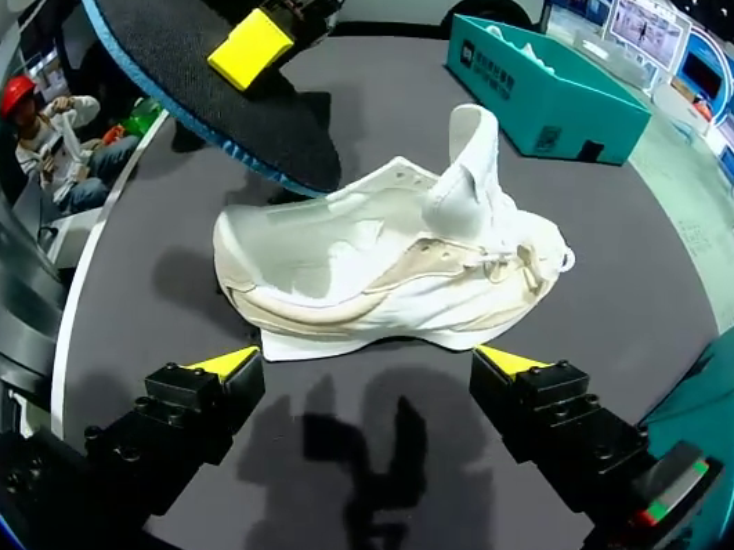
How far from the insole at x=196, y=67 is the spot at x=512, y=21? about 3.050 meters
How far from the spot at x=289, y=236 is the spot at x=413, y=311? about 0.096 meters
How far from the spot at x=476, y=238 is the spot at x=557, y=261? about 0.113 meters
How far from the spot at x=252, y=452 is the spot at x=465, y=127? about 0.262 meters
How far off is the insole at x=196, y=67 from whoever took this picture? about 0.070 meters
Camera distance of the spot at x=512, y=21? about 1.657 meters
